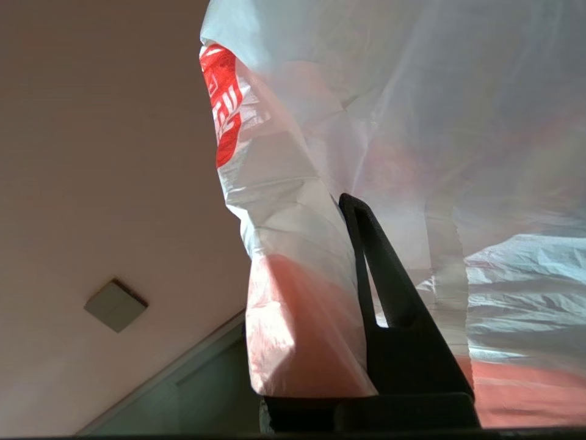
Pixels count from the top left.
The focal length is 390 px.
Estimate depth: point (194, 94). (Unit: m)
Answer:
0.569
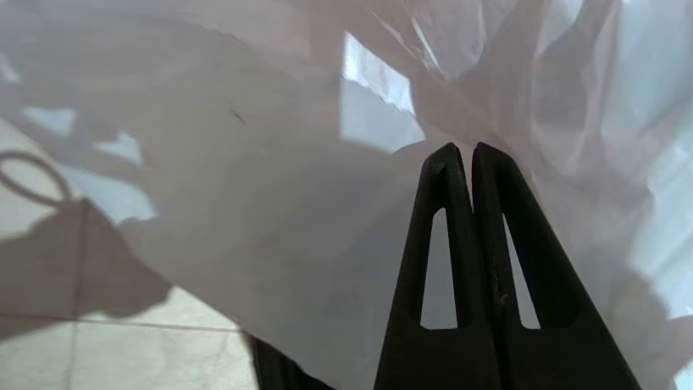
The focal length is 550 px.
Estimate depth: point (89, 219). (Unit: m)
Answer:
0.473
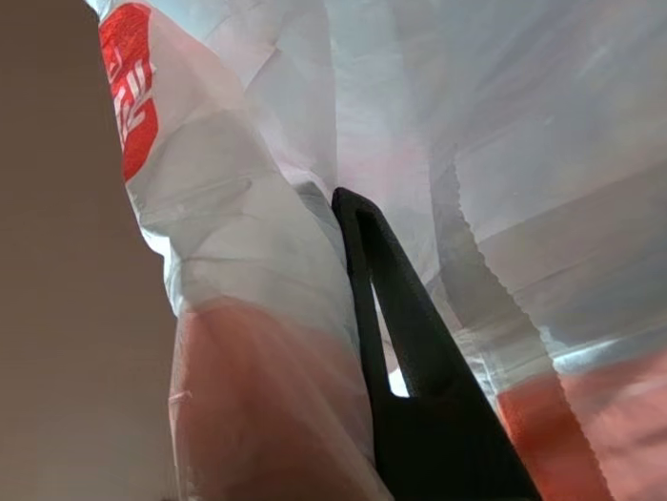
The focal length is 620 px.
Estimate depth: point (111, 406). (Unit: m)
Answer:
0.738
